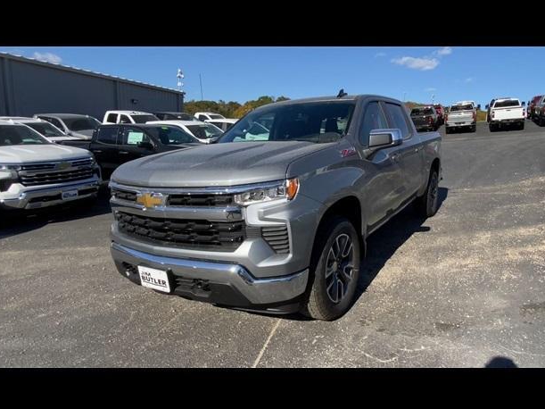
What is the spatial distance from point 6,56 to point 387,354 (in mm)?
19051

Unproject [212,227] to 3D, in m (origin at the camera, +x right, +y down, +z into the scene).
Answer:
(-0.40, 0.15, 2.75)

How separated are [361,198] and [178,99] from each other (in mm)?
33763

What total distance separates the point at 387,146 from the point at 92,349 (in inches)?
128

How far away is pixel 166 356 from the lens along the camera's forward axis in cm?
290

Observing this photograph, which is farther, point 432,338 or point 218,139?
point 218,139

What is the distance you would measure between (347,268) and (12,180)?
582 centimetres

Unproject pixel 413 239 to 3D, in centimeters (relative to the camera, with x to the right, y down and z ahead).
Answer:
(184, 46, 533)

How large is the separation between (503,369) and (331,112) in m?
2.60

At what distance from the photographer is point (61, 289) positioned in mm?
4204

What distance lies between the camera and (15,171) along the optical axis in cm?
662

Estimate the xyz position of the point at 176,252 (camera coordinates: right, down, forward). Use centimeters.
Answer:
(-67, 33, 284)

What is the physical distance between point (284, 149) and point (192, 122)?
10723mm

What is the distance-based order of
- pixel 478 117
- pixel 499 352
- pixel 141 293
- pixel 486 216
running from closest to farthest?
pixel 499 352
pixel 141 293
pixel 486 216
pixel 478 117

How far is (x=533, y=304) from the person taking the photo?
3422 mm

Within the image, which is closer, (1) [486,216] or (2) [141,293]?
(2) [141,293]

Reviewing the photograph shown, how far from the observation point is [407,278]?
4.07 meters

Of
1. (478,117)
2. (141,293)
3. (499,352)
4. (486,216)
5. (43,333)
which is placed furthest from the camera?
(478,117)

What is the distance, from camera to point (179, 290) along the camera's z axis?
9.40 ft

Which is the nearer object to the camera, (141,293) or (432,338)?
(432,338)

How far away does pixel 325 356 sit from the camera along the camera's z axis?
2804mm

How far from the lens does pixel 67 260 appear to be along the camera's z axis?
5123 mm

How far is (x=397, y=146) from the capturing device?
4561mm
